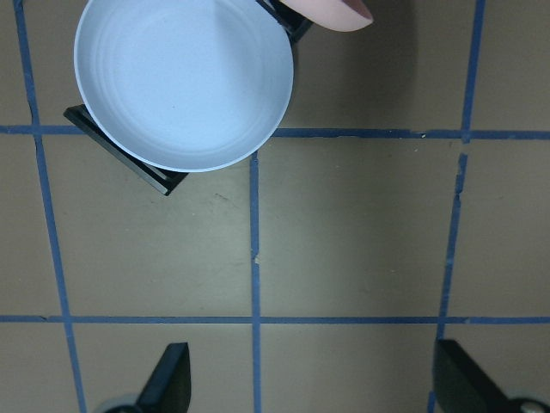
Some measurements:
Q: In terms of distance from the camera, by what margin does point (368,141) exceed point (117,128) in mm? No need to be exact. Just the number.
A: 60
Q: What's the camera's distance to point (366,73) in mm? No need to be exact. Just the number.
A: 411
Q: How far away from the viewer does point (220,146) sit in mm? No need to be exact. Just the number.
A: 399
